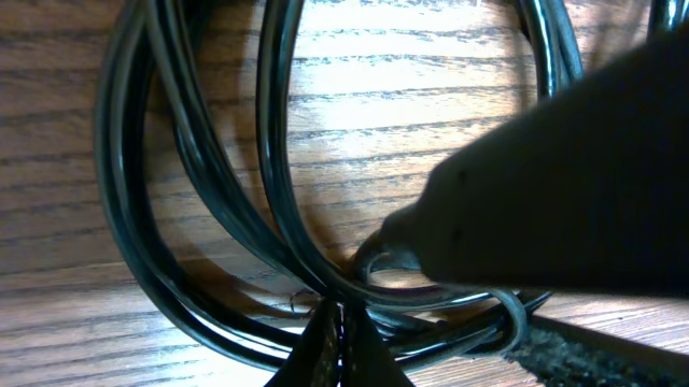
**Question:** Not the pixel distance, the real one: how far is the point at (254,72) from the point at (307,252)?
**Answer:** I'd say 0.04 m.

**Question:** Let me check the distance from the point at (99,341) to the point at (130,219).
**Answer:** About 0.04 m apart.

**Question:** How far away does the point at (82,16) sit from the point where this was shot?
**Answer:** It's roughly 0.06 m from the lens.

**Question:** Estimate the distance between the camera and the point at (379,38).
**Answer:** It's roughly 0.07 m from the lens.

